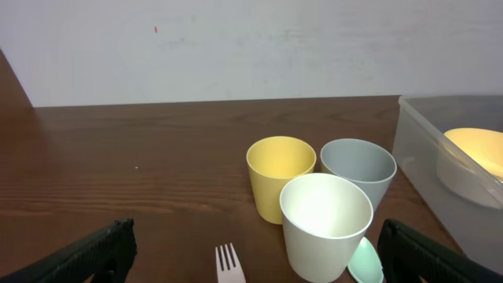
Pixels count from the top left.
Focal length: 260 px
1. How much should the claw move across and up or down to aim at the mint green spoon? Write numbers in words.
Four inches to the right, then six inches down
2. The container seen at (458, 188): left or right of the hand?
Right
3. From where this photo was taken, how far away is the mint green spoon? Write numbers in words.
Ten inches
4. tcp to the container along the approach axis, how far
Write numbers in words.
Five inches
